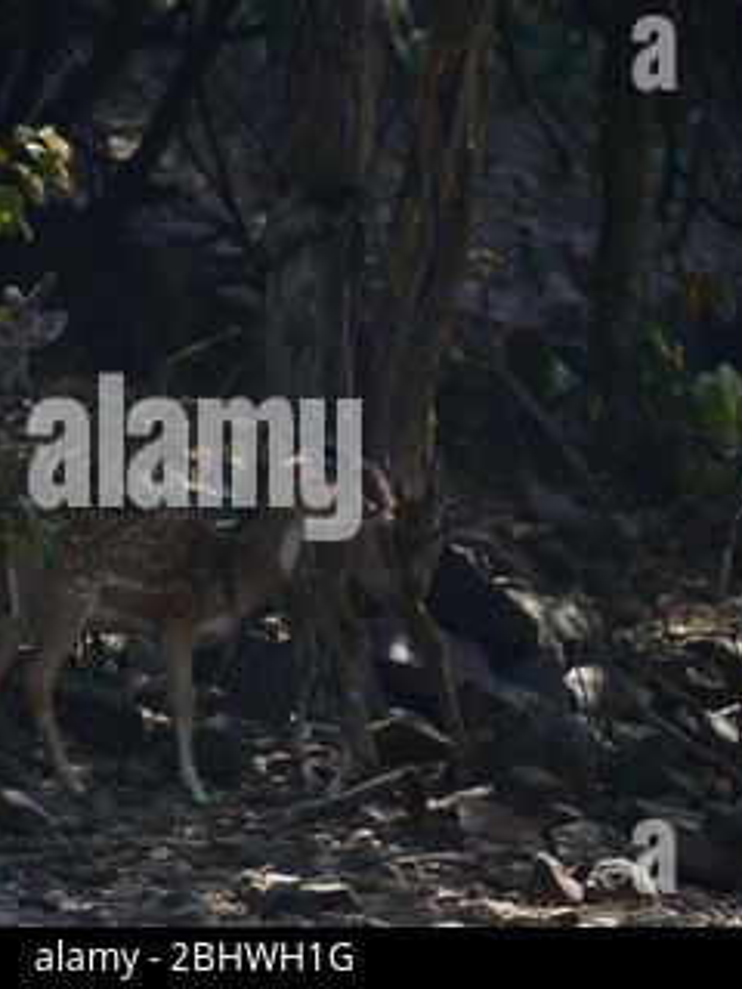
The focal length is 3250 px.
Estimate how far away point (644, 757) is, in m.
10.88
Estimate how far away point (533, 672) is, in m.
12.18
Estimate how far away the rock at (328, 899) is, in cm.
925.8
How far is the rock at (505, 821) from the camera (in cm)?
1035.2
